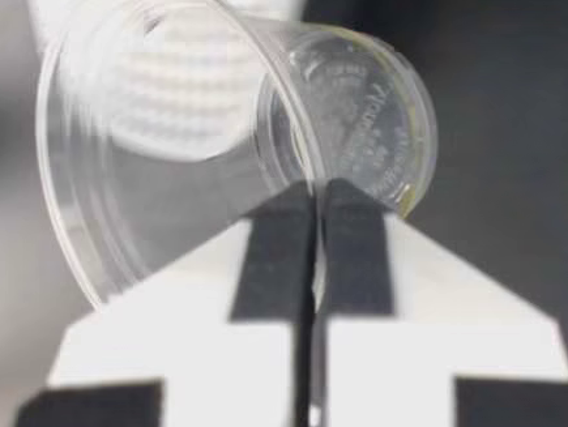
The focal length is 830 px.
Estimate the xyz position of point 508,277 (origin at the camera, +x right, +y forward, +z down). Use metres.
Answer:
(0.068, 0.251, 0.019)

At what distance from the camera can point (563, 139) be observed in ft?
0.762

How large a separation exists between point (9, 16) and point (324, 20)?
252 millimetres

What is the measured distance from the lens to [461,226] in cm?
26.1

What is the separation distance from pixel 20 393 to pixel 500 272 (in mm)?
349

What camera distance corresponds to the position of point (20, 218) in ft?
1.571

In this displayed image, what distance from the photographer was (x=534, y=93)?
0.777 feet

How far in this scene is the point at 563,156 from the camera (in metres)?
0.233

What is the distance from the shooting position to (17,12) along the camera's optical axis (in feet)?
1.486

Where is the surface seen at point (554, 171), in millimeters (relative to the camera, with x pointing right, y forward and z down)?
(77, 235, -12)

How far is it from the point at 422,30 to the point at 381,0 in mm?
20

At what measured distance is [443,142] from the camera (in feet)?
0.860

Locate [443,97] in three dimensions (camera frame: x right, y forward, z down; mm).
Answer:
(50, 260, -37)

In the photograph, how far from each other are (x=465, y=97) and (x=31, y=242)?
0.978 feet

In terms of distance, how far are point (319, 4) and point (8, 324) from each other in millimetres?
324

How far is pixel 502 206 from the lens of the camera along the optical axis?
24.9 centimetres

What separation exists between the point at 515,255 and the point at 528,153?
0.102 feet

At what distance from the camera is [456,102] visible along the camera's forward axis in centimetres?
25.7
